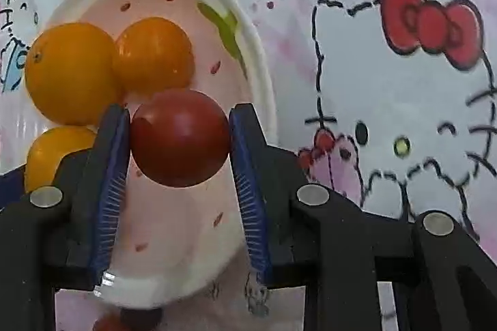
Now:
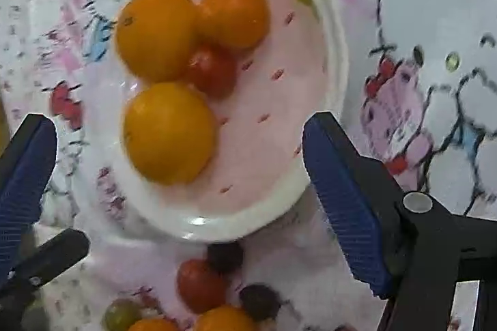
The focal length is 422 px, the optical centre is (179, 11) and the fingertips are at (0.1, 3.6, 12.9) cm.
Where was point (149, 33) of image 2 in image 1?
[60, 69]
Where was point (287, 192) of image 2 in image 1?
[206, 265]
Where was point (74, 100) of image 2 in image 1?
out of view
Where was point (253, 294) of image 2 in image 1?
out of view
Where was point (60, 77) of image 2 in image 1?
out of view
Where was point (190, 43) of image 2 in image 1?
[105, 85]
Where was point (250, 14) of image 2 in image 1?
[170, 63]
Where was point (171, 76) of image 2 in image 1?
[82, 119]
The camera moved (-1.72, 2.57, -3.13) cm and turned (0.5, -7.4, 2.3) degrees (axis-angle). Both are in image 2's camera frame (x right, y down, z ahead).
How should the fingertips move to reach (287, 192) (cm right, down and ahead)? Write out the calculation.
In image 1: (206, 265)
Lens distortion: too large to triangulate
Depth ≈ 19.1 cm
Right of the camera ≈ 5.4 cm
Down from the camera ≈ 9.0 cm
Offset = (right, down, depth) - fingertips = (5.4, 9.0, 19.1) - (0.1, 3.6, 12.9) = (5.3, 5.4, 6.2) cm
Between the fingers? no
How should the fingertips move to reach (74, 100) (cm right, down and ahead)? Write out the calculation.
In image 1: out of view, so can't triangulate
Depth ≈ 35.8 cm
Right of the camera ≈ -9.2 cm
Down from the camera ≈ 7.8 cm
Offset = (right, down, depth) - fingertips = (-9.2, 7.8, 35.8) - (0.1, 3.6, 12.9) = (-9.3, 4.2, 22.9) cm
Between the fingers? no
